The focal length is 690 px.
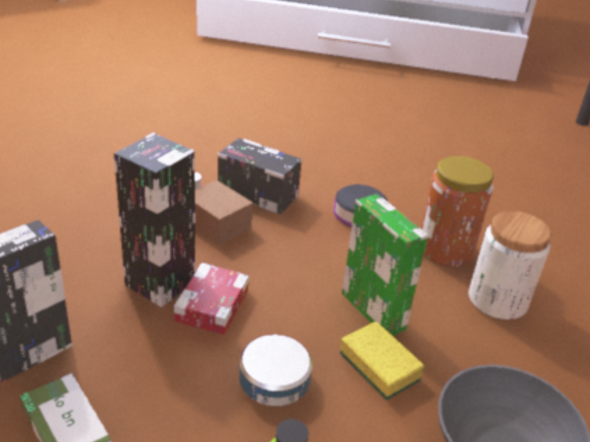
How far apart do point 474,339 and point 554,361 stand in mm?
102

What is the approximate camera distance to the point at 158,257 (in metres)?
0.860

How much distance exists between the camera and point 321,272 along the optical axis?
992 mm

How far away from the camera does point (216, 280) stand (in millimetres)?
916

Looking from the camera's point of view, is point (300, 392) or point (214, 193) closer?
point (300, 392)

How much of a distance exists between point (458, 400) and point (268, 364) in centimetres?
22.1

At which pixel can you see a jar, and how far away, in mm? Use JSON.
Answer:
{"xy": [456, 209], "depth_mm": 961}

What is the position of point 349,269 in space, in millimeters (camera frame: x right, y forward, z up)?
(73, 923, -66)

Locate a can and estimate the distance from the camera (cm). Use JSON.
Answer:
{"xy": [275, 370], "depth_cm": 79.0}

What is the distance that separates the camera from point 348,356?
2.790 feet

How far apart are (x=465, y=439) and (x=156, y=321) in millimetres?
403

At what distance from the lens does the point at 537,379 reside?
0.789 m

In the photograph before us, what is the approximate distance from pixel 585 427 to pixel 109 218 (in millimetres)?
714

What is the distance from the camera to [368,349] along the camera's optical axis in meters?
0.838

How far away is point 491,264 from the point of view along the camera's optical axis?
0.901m

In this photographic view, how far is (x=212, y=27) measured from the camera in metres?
1.641

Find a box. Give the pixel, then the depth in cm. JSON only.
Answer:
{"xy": [17, 297], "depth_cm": 74.6}

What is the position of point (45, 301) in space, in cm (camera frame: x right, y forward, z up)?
(-28.2, 77.7, -9.1)
